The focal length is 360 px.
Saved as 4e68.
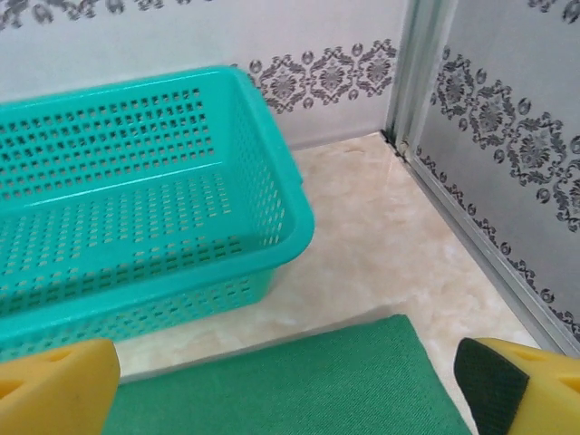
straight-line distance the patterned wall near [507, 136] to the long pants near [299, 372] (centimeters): 29
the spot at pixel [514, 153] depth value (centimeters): 34
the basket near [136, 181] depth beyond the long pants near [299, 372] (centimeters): 15
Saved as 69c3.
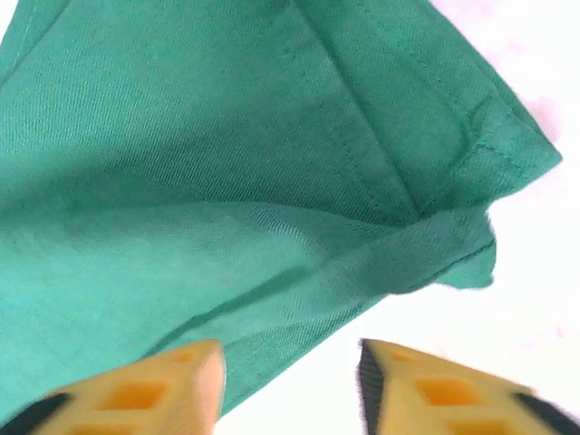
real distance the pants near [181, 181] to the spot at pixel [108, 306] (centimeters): 9
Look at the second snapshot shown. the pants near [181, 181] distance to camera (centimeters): 18
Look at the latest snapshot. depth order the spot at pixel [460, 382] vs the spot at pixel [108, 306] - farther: spot at pixel [108, 306]
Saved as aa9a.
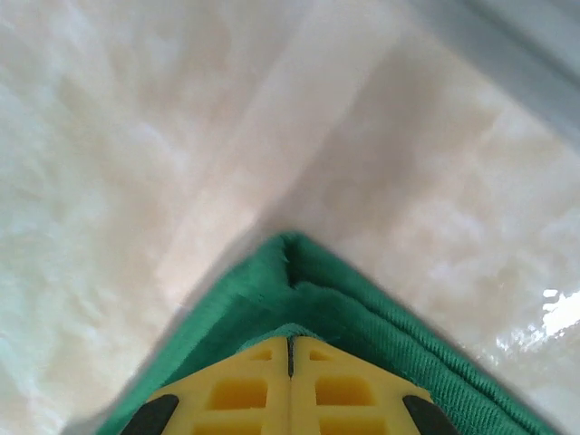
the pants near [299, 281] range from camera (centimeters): 12
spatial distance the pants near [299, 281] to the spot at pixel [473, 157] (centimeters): 6
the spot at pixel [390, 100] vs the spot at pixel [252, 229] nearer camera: spot at pixel [390, 100]
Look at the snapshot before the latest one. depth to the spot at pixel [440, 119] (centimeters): 14
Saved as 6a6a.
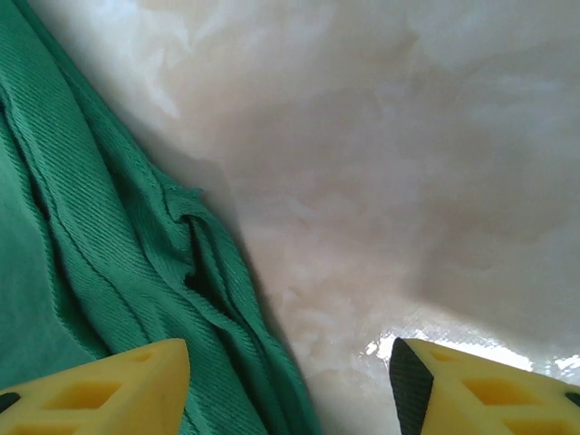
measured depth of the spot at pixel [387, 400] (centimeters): 12
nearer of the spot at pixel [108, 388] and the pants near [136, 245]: spot at pixel [108, 388]
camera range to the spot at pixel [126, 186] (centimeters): 14
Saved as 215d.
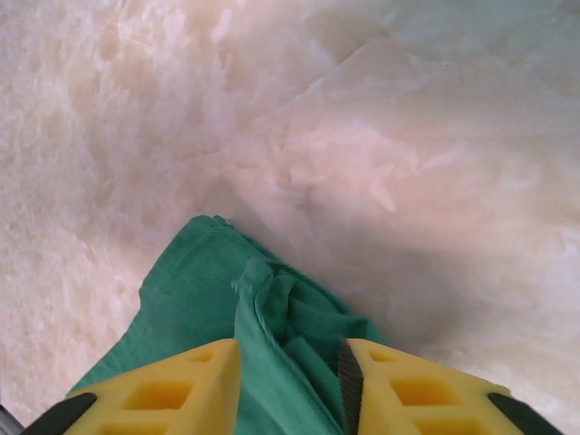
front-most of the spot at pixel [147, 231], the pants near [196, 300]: pants near [196, 300]
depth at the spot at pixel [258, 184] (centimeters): 25
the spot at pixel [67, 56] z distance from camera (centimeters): 39
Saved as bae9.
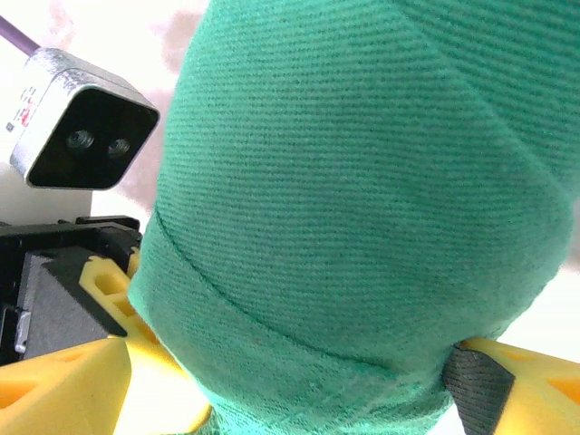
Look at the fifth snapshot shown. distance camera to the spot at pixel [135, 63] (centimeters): 32
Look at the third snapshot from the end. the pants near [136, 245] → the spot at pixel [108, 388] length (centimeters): 7
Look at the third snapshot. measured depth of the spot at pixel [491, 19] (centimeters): 9
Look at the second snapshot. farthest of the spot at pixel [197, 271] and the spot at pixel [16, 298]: spot at pixel [16, 298]
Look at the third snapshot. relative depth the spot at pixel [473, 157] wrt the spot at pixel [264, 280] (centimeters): -3
